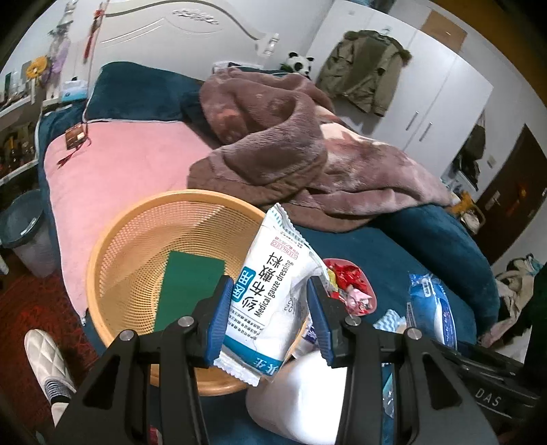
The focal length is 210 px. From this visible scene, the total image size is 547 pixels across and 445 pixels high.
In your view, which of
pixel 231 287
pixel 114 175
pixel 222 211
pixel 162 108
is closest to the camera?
pixel 231 287

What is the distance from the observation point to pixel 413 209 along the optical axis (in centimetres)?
62.1

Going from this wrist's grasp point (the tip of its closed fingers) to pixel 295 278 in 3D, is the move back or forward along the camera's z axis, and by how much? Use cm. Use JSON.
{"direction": "back", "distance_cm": 2.1}

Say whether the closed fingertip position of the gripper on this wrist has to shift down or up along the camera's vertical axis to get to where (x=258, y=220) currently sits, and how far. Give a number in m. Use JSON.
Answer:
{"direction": "up", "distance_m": 0.046}

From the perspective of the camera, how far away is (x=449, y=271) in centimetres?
57.8

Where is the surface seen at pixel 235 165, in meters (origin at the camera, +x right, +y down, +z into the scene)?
(-0.088, -0.147, 0.477)

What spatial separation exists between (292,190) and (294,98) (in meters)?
0.23

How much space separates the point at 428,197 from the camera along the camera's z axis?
0.62 meters

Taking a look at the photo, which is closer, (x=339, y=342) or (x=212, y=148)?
(x=339, y=342)

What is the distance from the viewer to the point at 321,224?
20.99 inches

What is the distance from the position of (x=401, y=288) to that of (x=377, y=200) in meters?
0.27

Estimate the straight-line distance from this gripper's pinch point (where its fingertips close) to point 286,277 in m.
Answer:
0.03

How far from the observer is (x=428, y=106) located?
1.09m

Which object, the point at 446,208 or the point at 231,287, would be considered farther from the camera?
the point at 446,208

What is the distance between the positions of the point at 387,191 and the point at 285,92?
422mm

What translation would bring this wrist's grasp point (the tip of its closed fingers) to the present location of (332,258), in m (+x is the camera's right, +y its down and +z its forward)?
(0.128, 0.031, 0.306)

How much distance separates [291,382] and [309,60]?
1986mm

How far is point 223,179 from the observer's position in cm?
45.7

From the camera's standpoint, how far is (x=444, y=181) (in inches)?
52.37

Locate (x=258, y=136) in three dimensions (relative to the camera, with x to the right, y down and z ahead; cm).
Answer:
(-3.0, -19.2, 41.3)

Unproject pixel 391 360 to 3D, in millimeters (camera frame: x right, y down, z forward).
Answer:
(46, 51, 60)

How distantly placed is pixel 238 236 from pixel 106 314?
0.766 ft

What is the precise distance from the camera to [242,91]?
558 mm

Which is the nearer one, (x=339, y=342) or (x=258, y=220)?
(x=339, y=342)

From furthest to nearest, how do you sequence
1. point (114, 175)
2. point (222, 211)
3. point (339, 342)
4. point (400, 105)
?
point (400, 105) > point (114, 175) > point (222, 211) > point (339, 342)

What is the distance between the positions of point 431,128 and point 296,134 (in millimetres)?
1540

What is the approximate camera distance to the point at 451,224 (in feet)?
2.10
